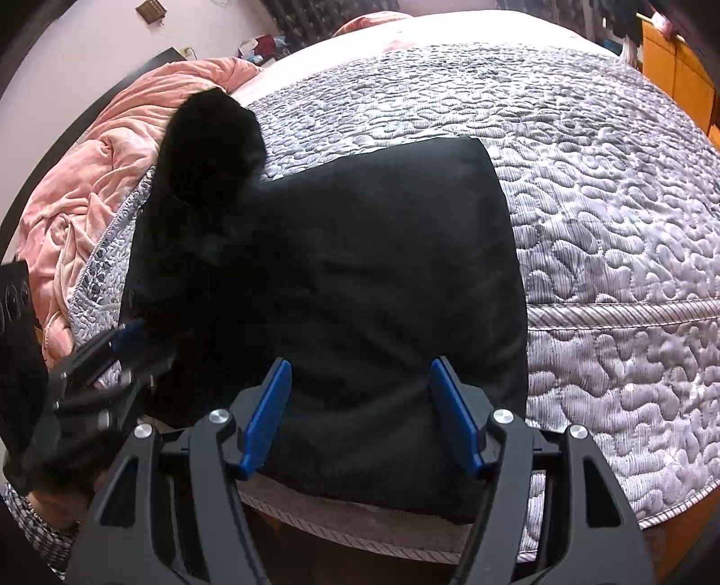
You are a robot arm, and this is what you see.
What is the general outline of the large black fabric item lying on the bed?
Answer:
It is roughly rectangular with softly rounded corners.
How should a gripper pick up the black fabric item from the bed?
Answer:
Pinch it gently by an edge and lift slowly, taking care not to catch the quilted cover beneath it.
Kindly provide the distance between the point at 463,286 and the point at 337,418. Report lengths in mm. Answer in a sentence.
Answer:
It's about 92 millimetres.
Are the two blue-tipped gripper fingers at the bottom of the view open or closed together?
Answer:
They are open, with a wide gap between the blue tips.
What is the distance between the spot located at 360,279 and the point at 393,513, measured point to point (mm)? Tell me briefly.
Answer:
Around 143 millimetres.
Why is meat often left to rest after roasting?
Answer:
So it keeps its juices
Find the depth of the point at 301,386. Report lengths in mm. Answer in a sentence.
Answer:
It's 144 millimetres away.
